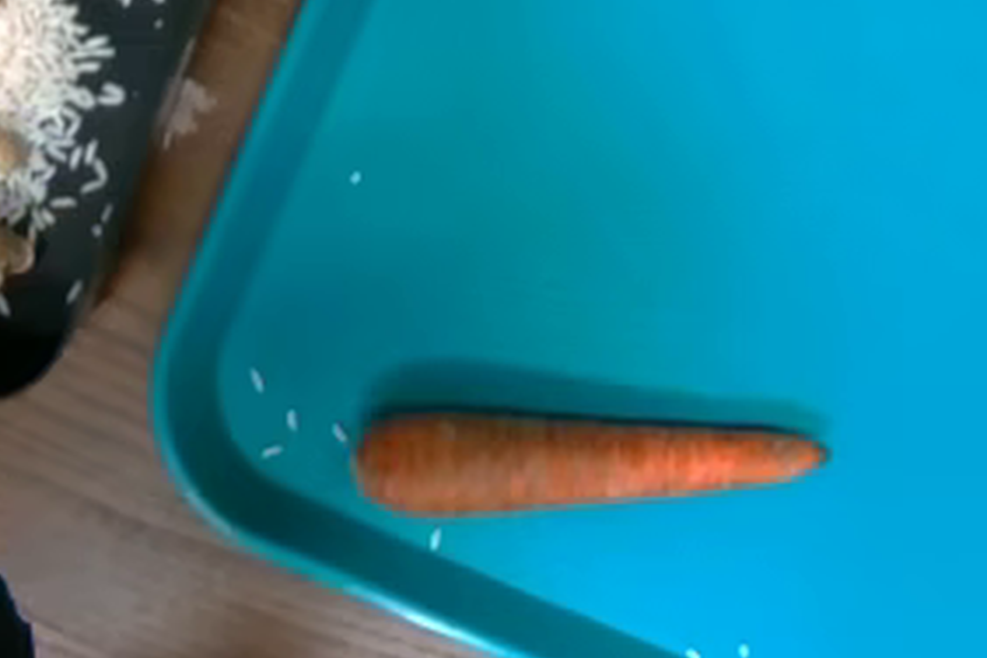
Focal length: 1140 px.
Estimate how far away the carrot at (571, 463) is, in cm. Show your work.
Actual size ≈ 12.7 cm
Endpoints: (358, 463), (820, 463)
Size in the image = 820 - 358 = 462 px
Depth = focal length · actual size / size in the image = 1140 · 12.7 / 462 = 31.3 cm
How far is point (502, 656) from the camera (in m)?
0.321
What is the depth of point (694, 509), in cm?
33.0
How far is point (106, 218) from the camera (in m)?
0.310
